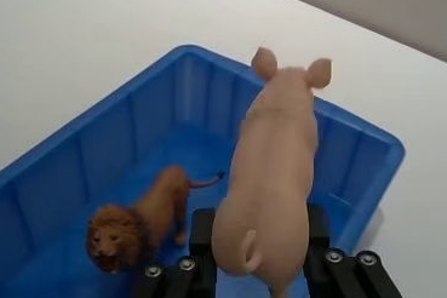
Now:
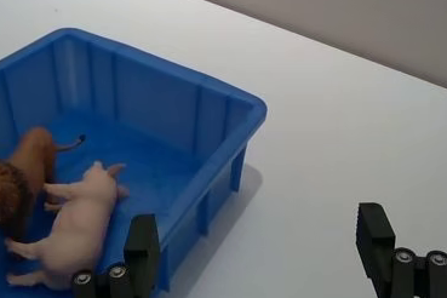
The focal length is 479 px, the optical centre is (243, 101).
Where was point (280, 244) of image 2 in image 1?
[408, 292]
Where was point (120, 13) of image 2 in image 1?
[222, 16]
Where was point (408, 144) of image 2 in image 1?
out of view
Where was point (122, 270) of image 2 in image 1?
on the gripper
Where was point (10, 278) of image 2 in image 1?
out of view
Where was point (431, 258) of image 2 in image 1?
on the gripper
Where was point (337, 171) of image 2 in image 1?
out of view
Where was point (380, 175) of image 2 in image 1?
out of view
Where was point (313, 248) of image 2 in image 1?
out of view
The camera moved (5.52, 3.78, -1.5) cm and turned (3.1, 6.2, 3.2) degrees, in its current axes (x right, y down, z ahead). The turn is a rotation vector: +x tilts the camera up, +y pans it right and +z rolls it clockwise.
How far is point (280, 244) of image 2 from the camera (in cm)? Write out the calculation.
Match in image 1: (408, 292)
Lens distortion: small
Corrected for the turn = (408, 292) rotated by (-3.1, -6.2, -3.2) degrees = (366, 308)
Parallax in x = 366 - 280 = 86 px
Pixels from centre = 366 - 243 = 123 px
Depth = (focal length * move right - pixels from centre * move ahead) / parallax = (479 * 5.52 - 123 * (-1.5)) / 86 = (2644.08 - (-184.5)) / 86 = 2828.58 / 86 = 32.9 cm
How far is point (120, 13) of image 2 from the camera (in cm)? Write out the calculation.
Match in image 1: (222, 16)
Lens distortion: small
Corrected for the turn = (222, 16) rotated by (-3.1, -6.2, -3.2) degrees = (166, 44)
Parallax in x = 166 - 120 = 46 px
Pixels from centre = 166 - 243 = -77 px
Depth = (focal length * move right - pixels from centre * move ahead) / parallax = (479 * 5.52 - (-77) * (-1.5)) / 46 = (2644.08 - 115.5) / 46 = 2528.58 / 46 = 55.0 cm
